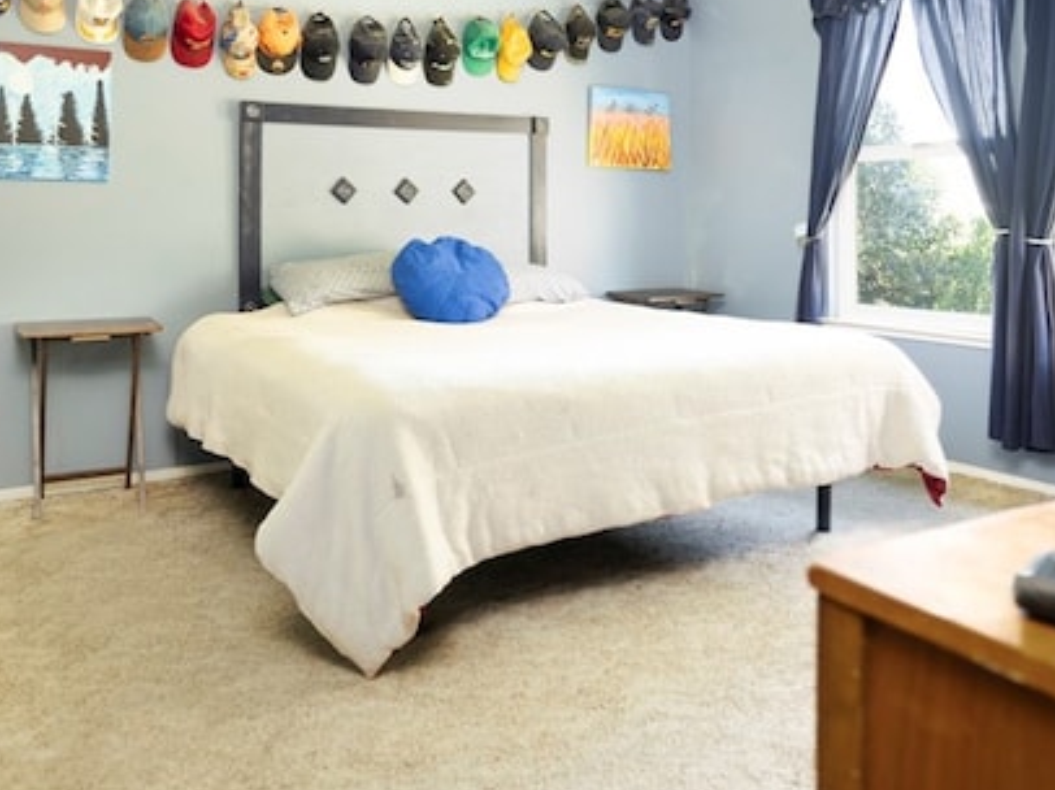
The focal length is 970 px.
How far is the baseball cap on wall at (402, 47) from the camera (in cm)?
442.6
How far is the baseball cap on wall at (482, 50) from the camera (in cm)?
464.1
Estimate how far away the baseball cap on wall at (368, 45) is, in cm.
434.4
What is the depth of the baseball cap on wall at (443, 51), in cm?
451.2
